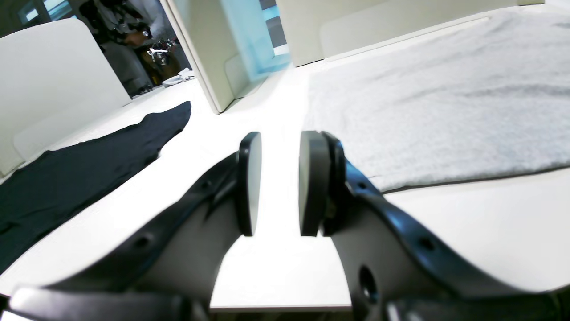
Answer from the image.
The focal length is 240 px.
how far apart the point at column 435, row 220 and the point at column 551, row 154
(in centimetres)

11.0

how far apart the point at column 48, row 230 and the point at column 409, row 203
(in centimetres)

47.8

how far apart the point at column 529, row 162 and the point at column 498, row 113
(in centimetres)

8.1

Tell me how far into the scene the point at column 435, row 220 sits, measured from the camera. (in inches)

7.0

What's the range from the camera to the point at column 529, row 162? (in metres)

0.186

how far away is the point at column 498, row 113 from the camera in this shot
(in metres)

0.244

